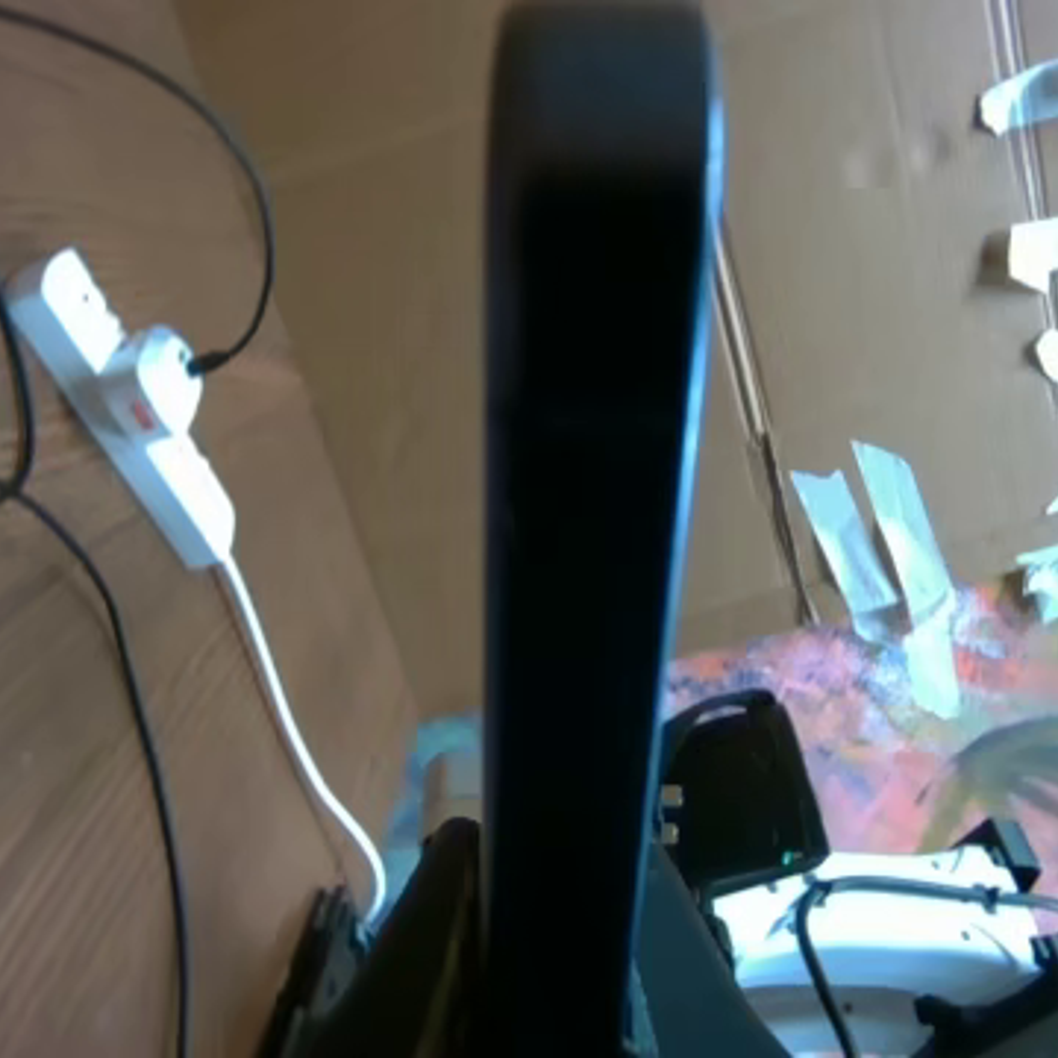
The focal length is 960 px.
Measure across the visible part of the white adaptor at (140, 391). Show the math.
Real size ≈ 19.7 cm
Opposite edges: (48, 261), (233, 522)
Apparent size = √((233 − 48)² + (522 − 261)²) = 320 px
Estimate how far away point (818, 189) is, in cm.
92.0
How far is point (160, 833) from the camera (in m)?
0.492
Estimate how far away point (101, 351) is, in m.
0.519
